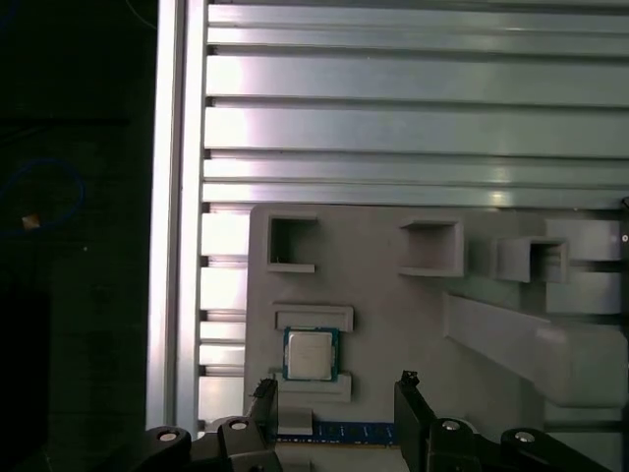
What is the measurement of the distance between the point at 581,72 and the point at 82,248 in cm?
124.6

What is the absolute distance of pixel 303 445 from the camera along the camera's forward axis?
0.831 feet

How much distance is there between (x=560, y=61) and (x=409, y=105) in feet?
0.41

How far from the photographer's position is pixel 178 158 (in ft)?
0.97

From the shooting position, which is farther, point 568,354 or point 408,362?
point 408,362

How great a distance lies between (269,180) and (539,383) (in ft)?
0.70

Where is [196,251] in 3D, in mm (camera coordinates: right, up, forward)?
(-87, -7, 289)

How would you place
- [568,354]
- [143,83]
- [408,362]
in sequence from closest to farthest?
[568,354] → [408,362] → [143,83]

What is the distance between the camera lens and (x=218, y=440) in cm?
10.8

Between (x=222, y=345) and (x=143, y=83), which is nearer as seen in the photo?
(x=222, y=345)

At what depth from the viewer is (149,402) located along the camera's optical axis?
28.5cm

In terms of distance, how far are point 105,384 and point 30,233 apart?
504 mm

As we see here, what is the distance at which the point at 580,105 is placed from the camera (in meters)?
0.30

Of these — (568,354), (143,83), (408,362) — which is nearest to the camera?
(568,354)

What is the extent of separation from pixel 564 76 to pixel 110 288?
1192 millimetres

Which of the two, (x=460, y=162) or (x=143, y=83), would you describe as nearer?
(x=460, y=162)

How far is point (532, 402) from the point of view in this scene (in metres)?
0.28

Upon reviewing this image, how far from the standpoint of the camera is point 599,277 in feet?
0.96

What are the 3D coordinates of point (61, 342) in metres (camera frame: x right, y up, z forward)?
(-0.743, -0.299, 1.137)

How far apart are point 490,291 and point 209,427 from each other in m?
0.23

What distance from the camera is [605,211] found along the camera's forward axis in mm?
295

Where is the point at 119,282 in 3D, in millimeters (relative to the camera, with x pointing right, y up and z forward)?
(-573, -122, 1146)

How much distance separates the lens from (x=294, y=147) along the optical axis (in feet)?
0.96
